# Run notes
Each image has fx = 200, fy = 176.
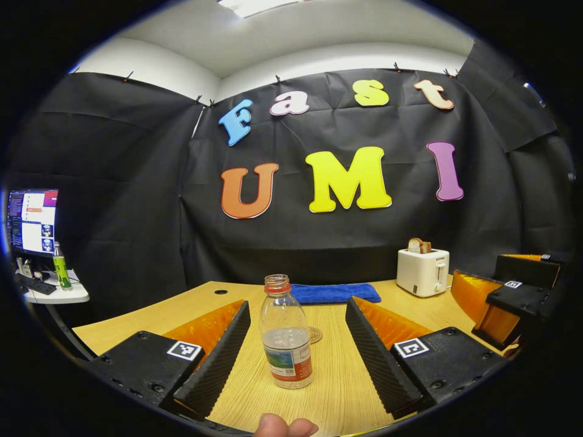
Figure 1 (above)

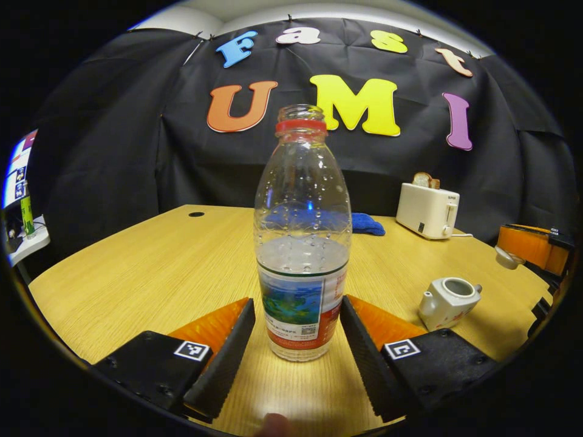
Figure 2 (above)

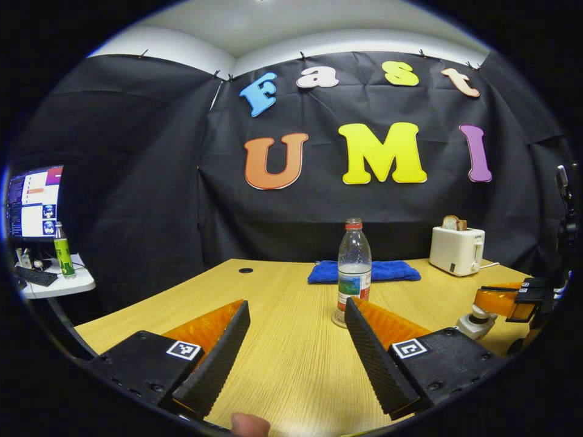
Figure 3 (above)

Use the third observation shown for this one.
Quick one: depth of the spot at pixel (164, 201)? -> Its depth is about 70.5 cm.
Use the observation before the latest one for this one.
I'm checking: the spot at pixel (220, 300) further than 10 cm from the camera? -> yes
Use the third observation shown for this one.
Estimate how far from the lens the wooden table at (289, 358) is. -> About 21.1 cm from the camera.
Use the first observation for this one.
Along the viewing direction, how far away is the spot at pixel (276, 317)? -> Somewhere near 18.1 cm.
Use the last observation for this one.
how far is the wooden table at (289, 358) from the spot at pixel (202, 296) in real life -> Best guess: 29.5 cm.
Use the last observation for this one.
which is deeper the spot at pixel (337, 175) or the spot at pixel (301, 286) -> I'd go with the spot at pixel (337, 175).
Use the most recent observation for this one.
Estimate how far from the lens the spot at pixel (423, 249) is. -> 64.5 cm.
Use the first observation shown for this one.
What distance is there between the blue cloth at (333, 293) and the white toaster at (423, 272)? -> My estimate is 28.7 cm.
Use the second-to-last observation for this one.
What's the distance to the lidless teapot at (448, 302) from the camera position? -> I'd estimate 11.9 cm.
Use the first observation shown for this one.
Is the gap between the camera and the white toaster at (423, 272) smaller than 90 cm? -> yes
